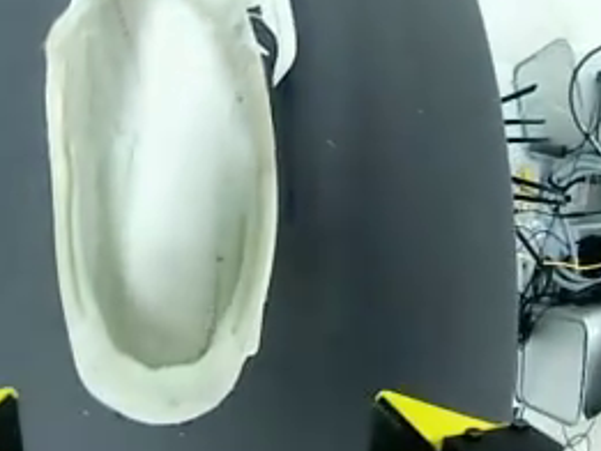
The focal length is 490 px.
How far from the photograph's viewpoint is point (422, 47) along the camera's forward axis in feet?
0.899

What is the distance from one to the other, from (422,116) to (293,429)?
0.612ft

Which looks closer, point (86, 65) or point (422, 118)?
point (86, 65)

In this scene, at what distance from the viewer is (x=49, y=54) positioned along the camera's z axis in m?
0.126

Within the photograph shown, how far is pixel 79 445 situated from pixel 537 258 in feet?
3.190

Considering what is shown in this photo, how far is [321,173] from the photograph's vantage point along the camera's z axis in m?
0.255

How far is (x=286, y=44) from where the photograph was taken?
0.822 feet

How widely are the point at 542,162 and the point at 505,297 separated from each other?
2.813 ft

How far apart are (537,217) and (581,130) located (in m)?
0.235

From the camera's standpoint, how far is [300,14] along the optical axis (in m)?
0.258

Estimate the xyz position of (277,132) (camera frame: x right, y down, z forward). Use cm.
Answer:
(-1.1, -4.9, 25.1)

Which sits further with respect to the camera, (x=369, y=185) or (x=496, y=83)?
(x=496, y=83)

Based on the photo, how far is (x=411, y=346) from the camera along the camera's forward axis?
0.261 meters

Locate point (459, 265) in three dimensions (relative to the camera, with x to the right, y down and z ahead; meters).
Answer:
(0.093, 0.022, 0.270)

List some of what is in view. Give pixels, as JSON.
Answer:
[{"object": "white shoe", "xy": [160, 148]}]

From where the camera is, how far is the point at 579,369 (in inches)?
31.94

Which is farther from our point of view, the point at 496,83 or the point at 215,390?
the point at 496,83

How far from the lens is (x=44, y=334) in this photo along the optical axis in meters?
0.219
